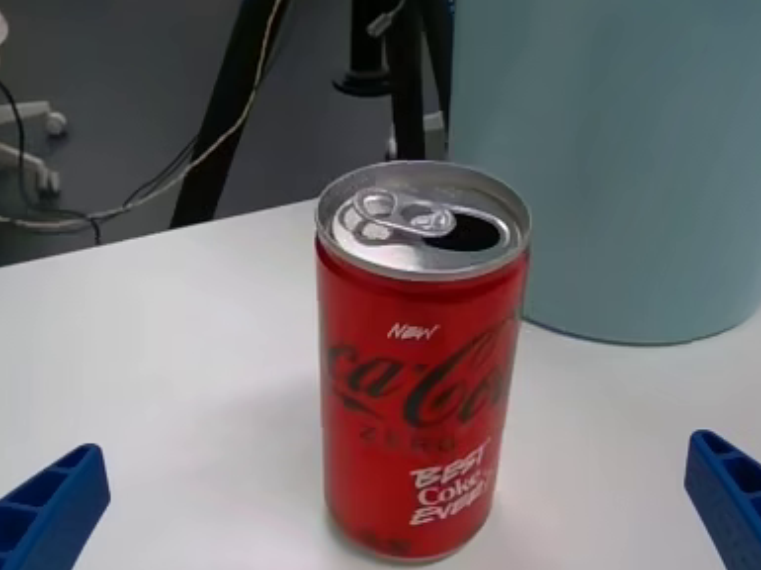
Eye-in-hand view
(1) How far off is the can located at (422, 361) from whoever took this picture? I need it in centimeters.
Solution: about 17.7cm
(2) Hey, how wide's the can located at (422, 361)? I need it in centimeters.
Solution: about 4.8cm
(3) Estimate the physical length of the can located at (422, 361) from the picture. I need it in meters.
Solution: about 0.111m
